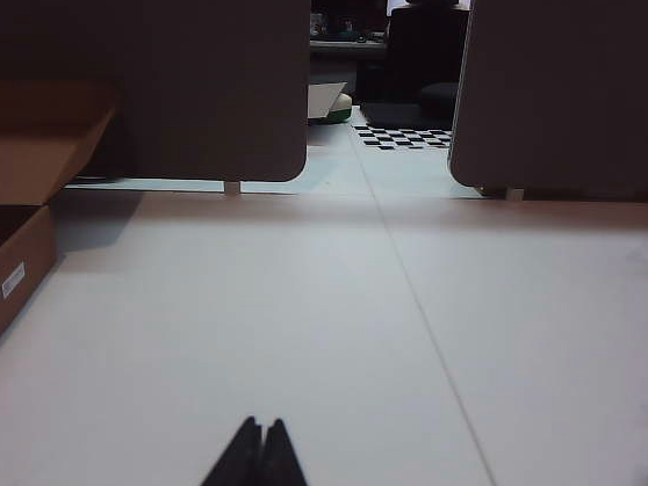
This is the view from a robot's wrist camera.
The spot at (x=316, y=133) and the spot at (x=372, y=81): which is further from the camera? -> The spot at (x=372, y=81).
Seen from the camera, which is farther off, the spot at (x=30, y=102) or the spot at (x=620, y=158)? -> The spot at (x=620, y=158).
What's the camera's distance to the spot at (x=422, y=109)? (in centimetres) A rough figure will do. -> About 124cm.
For the spot at (x=436, y=224) and the spot at (x=207, y=377), whose distance to the camera is larger? -> The spot at (x=436, y=224).
How far is the spot at (x=436, y=224) from the spot at (x=422, y=109)? (in centimetres) A rough figure will do. -> About 65cm.
Estimate the real-world distance between the spot at (x=372, y=81) and the spot at (x=620, y=158). (in centimetres) A rough figure will do. -> About 268cm.
